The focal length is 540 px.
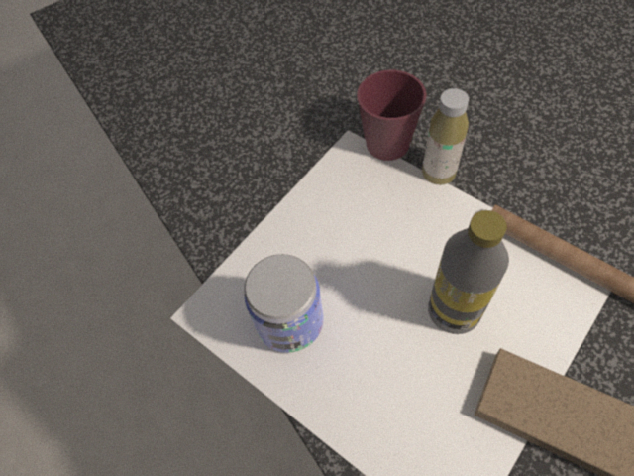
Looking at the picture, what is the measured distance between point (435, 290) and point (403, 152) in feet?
0.755

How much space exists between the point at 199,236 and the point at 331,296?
186 mm

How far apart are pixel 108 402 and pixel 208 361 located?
10.13 inches

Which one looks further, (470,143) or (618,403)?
(470,143)

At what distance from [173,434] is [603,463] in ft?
3.329

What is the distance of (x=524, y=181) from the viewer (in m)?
0.692

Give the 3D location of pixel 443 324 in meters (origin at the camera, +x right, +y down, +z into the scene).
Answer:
(0.137, 0.094, 0.586)

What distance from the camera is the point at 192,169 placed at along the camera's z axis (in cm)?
73.7

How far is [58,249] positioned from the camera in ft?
5.116

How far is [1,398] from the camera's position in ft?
4.419

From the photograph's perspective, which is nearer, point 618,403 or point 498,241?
point 498,241

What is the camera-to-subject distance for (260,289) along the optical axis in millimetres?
531

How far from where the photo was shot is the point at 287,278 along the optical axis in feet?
1.756

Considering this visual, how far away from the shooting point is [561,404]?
531mm

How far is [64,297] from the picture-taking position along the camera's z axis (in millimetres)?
1478

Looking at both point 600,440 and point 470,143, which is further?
point 470,143

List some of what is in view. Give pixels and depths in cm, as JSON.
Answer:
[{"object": "cup", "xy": [390, 103], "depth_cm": 71.6}, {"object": "jar", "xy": [284, 302], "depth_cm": 52.2}, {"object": "bottle", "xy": [469, 274], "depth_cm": 48.3}]

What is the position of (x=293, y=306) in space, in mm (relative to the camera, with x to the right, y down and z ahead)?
(-22, 66, 519)
